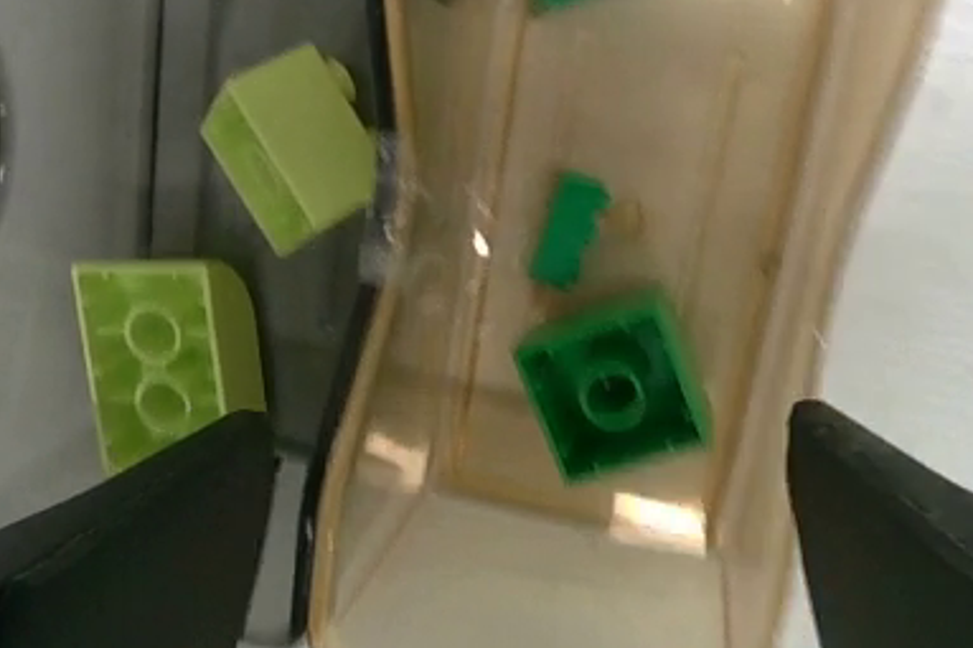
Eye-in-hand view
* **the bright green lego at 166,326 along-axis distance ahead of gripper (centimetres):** 5.2
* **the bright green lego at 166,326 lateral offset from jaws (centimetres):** 8.0 left
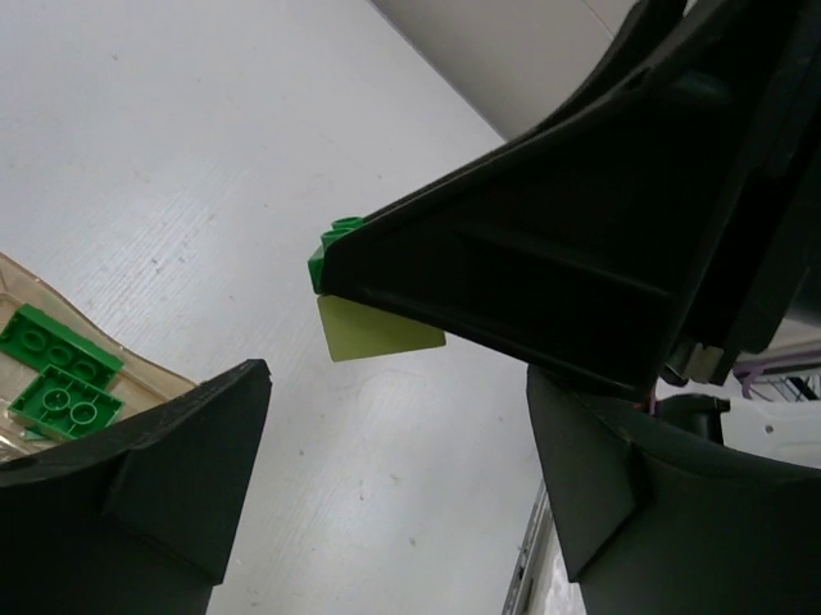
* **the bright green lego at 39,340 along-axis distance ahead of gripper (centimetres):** 9.3
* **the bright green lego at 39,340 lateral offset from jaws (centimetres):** 21.7 left
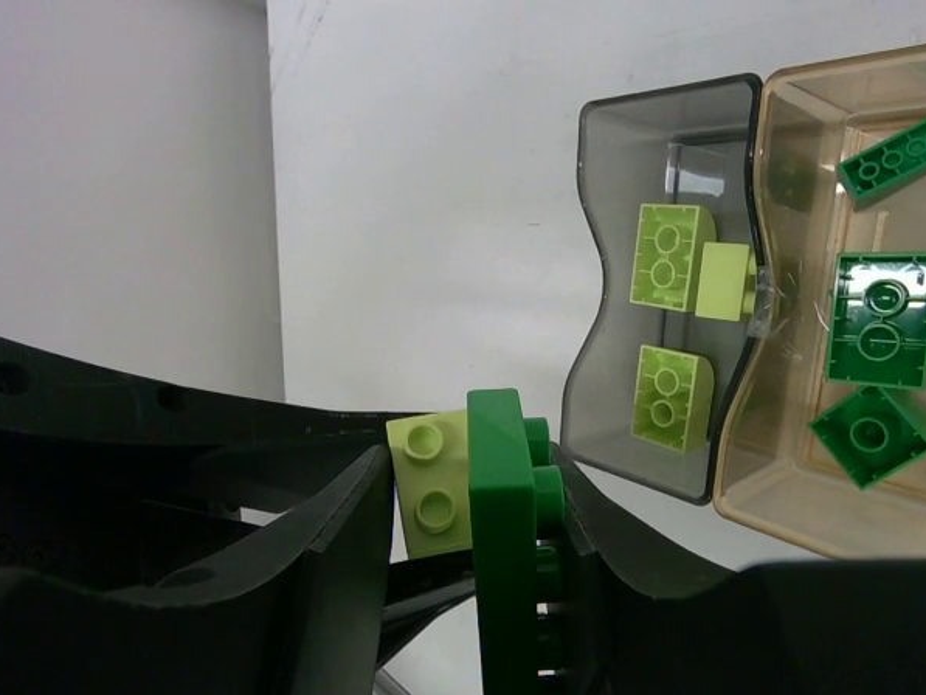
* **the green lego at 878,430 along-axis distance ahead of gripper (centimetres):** 4.8
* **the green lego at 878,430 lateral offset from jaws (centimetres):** 15.0 right
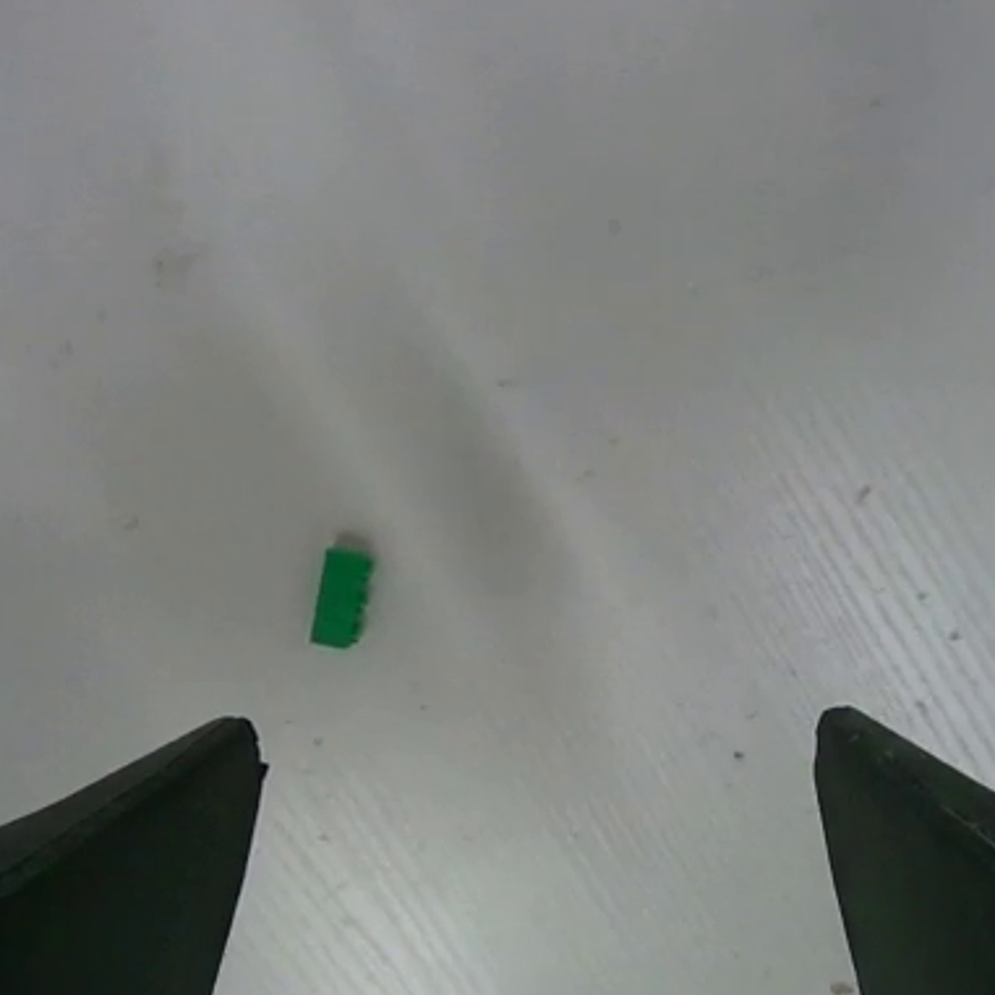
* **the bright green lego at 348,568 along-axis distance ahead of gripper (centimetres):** 8.7
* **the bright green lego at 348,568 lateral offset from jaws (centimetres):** 4.9 left
